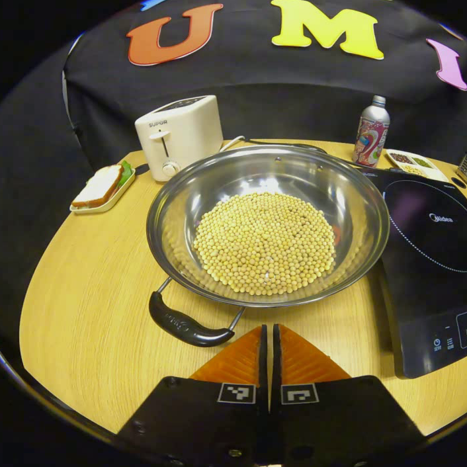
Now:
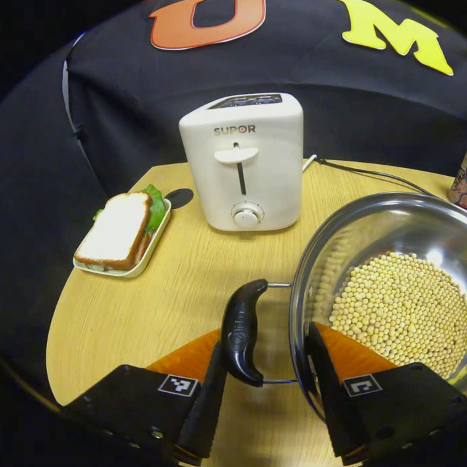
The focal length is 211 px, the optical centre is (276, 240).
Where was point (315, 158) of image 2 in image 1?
[241, 138]
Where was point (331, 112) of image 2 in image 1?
[262, 103]
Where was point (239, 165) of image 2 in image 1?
[162, 140]
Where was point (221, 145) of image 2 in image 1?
[154, 131]
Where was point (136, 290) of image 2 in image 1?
[104, 218]
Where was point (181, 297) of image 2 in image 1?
[128, 216]
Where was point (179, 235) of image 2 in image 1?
[137, 187]
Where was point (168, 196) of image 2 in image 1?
[136, 168]
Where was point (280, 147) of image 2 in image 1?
[182, 129]
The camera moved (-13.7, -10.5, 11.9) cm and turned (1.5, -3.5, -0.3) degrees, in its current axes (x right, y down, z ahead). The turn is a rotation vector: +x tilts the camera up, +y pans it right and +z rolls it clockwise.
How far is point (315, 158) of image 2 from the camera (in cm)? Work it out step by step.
Same point in image 1: (241, 138)
Lens distortion: too large to triangulate
Depth ≈ 39.5 cm
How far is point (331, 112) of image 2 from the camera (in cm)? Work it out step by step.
Same point in image 1: (262, 103)
Lens distortion: too large to triangulate
Depth ≈ 40.2 cm
